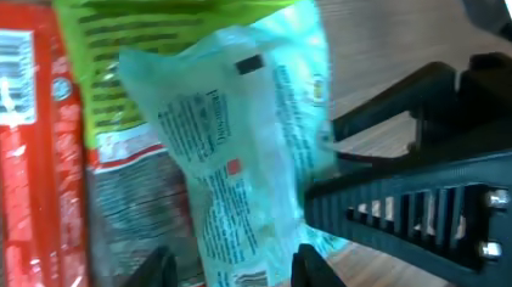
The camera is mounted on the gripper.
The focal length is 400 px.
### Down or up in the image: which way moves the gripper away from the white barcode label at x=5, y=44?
down

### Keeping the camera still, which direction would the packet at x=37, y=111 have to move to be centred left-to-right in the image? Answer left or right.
right

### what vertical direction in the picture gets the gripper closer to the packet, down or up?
up

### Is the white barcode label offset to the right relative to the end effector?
No

